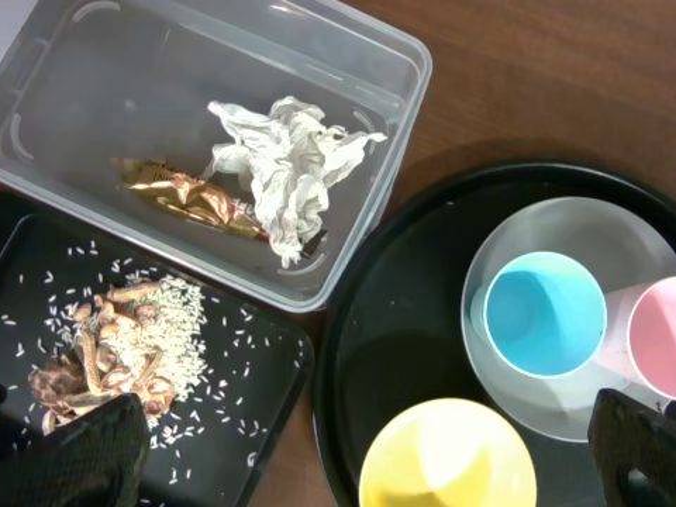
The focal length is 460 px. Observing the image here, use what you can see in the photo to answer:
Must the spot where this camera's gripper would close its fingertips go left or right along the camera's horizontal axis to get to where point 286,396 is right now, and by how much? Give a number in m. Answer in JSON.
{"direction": "left", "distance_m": 0.046}

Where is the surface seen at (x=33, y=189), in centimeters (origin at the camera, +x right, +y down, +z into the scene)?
(-17.9, -3.8, 28.2)

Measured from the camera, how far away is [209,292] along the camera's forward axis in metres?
0.367

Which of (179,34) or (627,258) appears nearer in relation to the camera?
(627,258)

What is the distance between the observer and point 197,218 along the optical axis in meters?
0.353

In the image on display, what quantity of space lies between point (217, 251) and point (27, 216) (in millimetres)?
154

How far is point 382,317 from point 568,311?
137 millimetres

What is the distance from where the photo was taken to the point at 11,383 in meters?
0.363

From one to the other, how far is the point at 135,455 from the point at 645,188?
397 millimetres

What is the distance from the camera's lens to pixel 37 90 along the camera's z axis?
0.391 metres

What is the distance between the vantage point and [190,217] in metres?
0.358

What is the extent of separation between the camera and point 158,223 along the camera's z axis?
371mm

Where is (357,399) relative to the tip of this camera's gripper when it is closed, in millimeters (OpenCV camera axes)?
(9, 79, 260)

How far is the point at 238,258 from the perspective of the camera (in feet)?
1.195

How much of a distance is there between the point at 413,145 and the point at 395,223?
0.074m

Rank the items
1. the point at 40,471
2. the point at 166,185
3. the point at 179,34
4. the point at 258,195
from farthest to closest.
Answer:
the point at 179,34, the point at 166,185, the point at 258,195, the point at 40,471

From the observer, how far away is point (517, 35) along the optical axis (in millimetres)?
394

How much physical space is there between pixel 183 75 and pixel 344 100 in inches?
5.31

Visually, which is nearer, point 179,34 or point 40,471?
point 40,471

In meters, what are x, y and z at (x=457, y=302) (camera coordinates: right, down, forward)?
(0.096, 0.039, 0.363)

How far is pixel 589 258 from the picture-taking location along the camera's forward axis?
14.26 inches

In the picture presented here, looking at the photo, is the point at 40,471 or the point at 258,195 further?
the point at 258,195

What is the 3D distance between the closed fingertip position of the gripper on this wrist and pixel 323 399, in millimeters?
261

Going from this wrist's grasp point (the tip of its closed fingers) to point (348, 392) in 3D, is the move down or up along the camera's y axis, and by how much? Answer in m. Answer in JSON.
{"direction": "down", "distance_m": 0.074}

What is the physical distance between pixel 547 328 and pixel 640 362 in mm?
65

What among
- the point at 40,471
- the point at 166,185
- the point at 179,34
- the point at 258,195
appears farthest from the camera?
the point at 179,34

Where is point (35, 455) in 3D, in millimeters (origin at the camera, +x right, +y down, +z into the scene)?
(-45, 30, 71)
